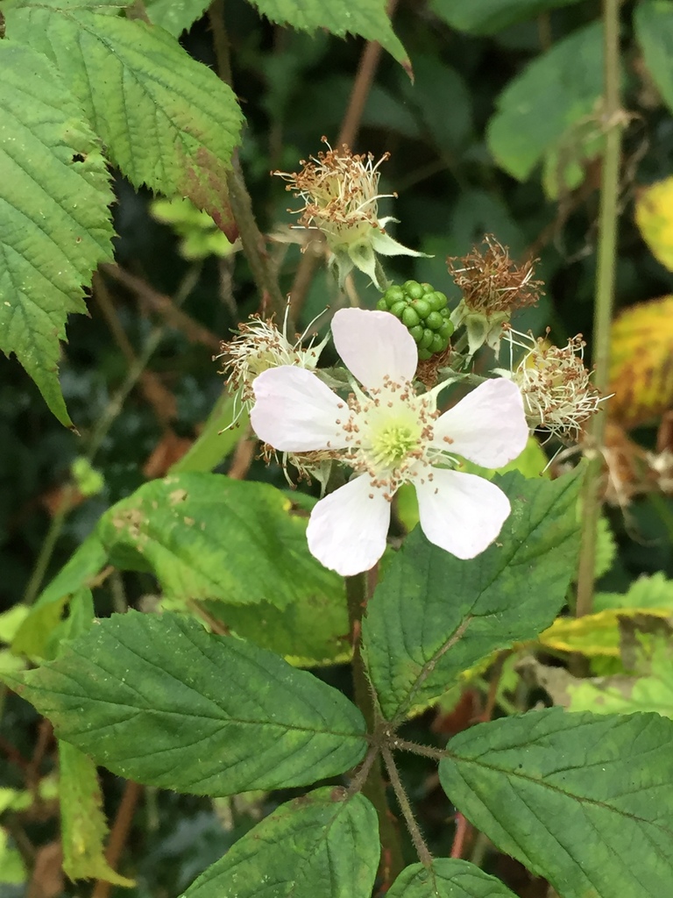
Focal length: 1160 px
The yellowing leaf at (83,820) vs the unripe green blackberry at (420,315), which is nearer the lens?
The unripe green blackberry is closer to the camera.
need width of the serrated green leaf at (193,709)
About 1.8 centimetres across.
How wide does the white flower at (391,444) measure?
3.1 centimetres
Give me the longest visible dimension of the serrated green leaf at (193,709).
Roughly 4.2 centimetres.
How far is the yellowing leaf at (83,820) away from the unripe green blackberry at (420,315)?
roughly 8.0 centimetres
